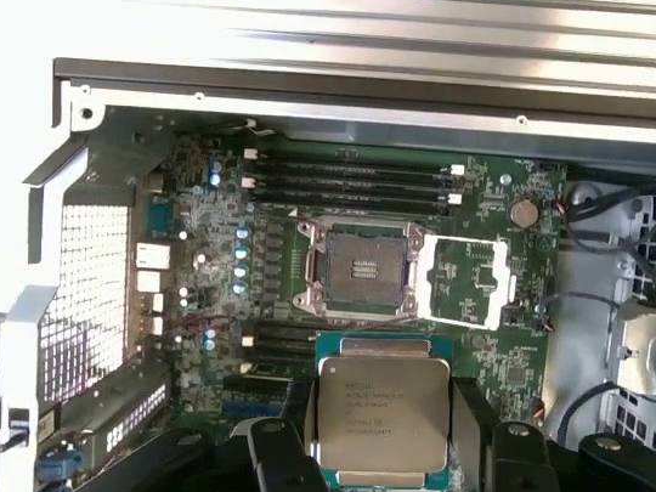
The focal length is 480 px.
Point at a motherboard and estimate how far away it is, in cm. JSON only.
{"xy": [303, 238], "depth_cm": 36.1}
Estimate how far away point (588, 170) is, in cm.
36.7
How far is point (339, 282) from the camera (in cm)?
36.1
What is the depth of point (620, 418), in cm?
37.0
